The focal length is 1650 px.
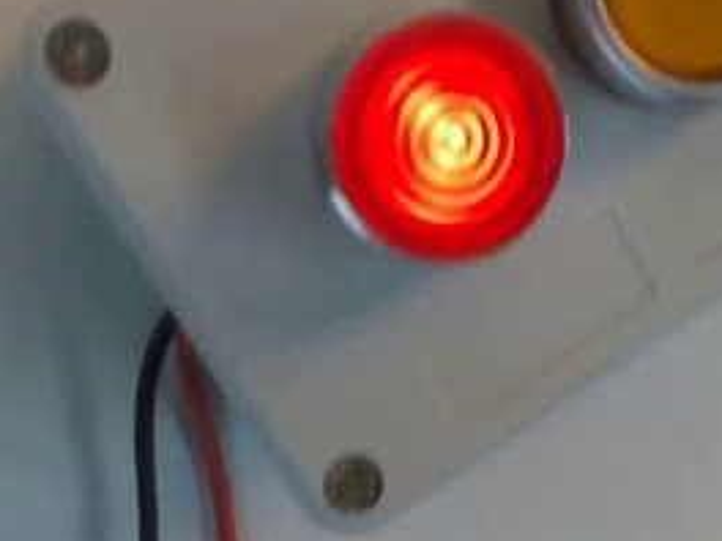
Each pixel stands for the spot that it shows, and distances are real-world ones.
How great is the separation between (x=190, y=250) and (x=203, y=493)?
3.20 inches

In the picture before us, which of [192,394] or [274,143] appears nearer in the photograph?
[274,143]

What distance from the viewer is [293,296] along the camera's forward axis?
0.622ft

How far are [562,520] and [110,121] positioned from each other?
0.375ft

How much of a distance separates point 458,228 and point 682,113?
0.035 metres

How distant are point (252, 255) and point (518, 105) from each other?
0.116 feet

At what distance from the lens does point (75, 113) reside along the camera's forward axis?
186 mm

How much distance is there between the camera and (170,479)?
0.259m

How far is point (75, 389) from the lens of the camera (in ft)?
0.839

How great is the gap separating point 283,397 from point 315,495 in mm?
12

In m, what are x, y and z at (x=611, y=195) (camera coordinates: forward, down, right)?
(0.193, -0.009, 0.029)

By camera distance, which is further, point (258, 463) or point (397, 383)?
point (258, 463)

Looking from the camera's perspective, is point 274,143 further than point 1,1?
No

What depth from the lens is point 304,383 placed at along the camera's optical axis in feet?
0.626

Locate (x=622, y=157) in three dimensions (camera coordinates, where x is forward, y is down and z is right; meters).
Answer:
(0.192, -0.013, 0.030)

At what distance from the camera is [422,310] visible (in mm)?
191

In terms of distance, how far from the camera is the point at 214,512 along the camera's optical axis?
0.259 metres

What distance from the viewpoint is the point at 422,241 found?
17.5cm

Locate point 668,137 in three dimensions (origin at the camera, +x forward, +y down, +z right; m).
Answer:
(0.193, -0.015, 0.036)

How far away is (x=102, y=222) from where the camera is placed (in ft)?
0.834

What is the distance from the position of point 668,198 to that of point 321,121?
0.043 meters
